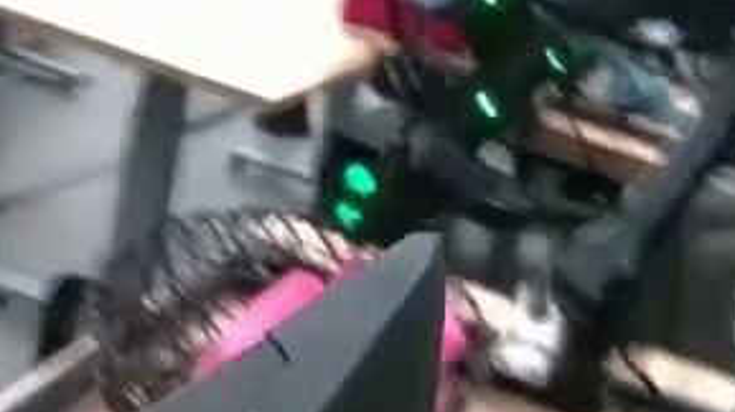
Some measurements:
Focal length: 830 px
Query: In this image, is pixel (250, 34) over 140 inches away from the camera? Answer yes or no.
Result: No.
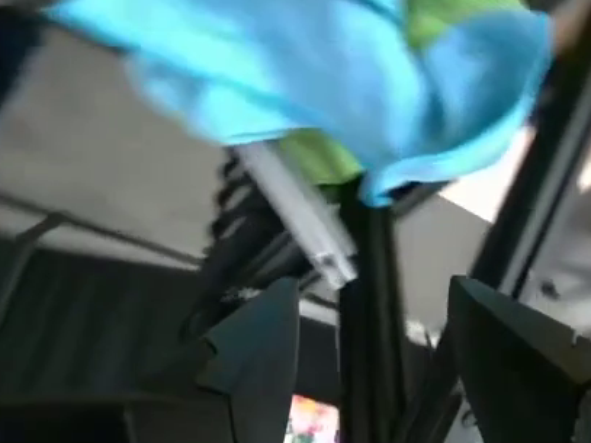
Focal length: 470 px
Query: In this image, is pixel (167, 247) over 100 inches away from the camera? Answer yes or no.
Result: No.
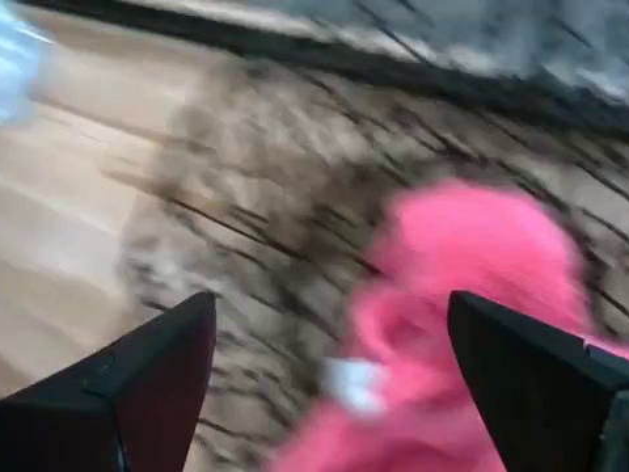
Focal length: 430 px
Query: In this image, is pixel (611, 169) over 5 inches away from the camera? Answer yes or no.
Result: Yes.
